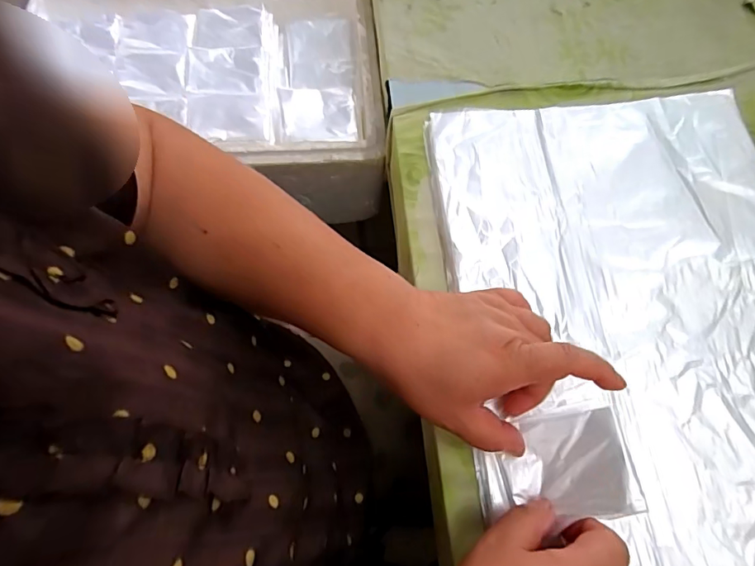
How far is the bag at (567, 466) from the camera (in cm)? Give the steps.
Edges: (491, 503), (646, 503)
Real size: about 10.5 cm
Size in the image = 646 - 491 = 155 px
Focal length: about 470 px
Depth = focal length * real size / size in the image = 470 * 10.5 / 155 = 31.8 cm
